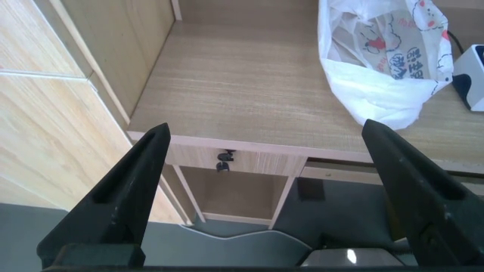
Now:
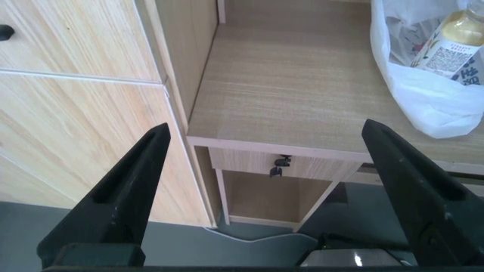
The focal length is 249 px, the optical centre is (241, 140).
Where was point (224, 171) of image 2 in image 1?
[181, 166]
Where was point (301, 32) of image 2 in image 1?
[257, 29]
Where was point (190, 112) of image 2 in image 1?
[133, 108]
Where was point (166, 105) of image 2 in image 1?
[98, 100]
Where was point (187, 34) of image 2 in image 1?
[121, 30]
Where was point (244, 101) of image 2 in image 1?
[189, 97]
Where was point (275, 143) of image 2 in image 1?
[213, 138]
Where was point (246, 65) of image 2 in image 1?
[197, 61]
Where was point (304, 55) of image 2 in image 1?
[256, 51]
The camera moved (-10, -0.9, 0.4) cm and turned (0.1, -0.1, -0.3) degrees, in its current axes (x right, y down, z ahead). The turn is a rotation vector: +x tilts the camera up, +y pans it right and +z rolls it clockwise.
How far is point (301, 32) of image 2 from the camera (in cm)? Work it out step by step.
In image 1: (257, 29)
Lens distortion: small
With the camera's turn undone = (257, 29) rotated by (-0.1, 0.1, 0.3) degrees = (258, 30)
Shift in x = 258 - 301 = -43 px
Pixels from centre = 258 - 241 = 17 px
Depth = (focal length * move right - pixels from centre * move ahead) / shift = (249 * (-10) - 17 * 0.4) / (-43) = (-2490 - 6.8) / (-43) = -2496.8 / (-43) = 58.1 cm
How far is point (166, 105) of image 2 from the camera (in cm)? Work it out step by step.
In image 1: (98, 100)
Lens distortion: small
With the camera's turn undone = (98, 100) rotated by (-0.1, 0.1, 0.3) degrees = (99, 100)
Shift in x = 99 - 166 = -67 px
Pixels from centre = 99 - 241 = -142 px
Depth = (focal length * move right - pixels from centre * move ahead) / shift = (249 * (-10) - (-142) * 0.4) / (-67) = (-2490 - (-56.8)) / (-67) = -2433.2 / (-67) = 36.3 cm
